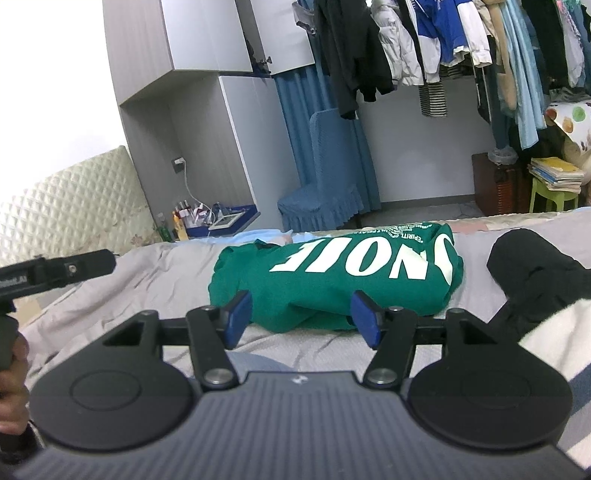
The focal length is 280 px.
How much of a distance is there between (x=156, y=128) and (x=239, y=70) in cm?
64.4

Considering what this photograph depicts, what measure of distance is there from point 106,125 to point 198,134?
59.2cm

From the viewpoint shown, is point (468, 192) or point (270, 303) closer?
point (270, 303)

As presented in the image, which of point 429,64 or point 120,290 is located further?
point 429,64

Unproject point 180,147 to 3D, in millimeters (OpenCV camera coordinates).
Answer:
(-765, -610, 1648)

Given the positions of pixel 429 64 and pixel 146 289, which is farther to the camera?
pixel 429 64

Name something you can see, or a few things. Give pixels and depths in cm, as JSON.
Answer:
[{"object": "black garment", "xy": [537, 267], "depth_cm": 29.9}]

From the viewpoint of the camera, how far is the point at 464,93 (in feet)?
5.109

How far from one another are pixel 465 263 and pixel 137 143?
5.502 ft

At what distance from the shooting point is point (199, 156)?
5.360 feet

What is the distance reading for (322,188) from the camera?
5.099 feet

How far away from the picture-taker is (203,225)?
153.9cm

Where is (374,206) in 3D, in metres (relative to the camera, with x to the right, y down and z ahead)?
(0.619, -0.266, 2.100)

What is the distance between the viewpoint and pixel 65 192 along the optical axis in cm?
93.0

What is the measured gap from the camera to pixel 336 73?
3.733ft

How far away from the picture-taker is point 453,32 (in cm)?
84.2

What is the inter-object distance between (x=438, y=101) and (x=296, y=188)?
1.287 m

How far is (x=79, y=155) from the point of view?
1.024 m
